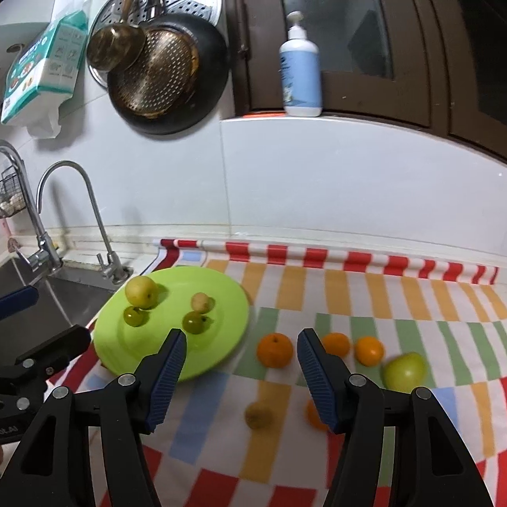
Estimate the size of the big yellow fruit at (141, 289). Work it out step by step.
Physical size: about 4.7 cm
Edges: (141, 275), (141, 308)
Size in pixels = 308 - 275 = 33 px
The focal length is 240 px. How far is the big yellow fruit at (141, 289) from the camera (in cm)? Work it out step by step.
Depth = focal length * physical size / size in pixels = 240 * 4.7 / 33 = 34.2 cm
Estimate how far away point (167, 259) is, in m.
0.468
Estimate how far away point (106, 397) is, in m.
0.062
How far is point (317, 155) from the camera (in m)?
0.321
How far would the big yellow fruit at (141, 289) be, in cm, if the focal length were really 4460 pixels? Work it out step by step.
Depth = focal length * physical size / size in pixels = 4460 * 4.7 / 33 = 635.2 cm
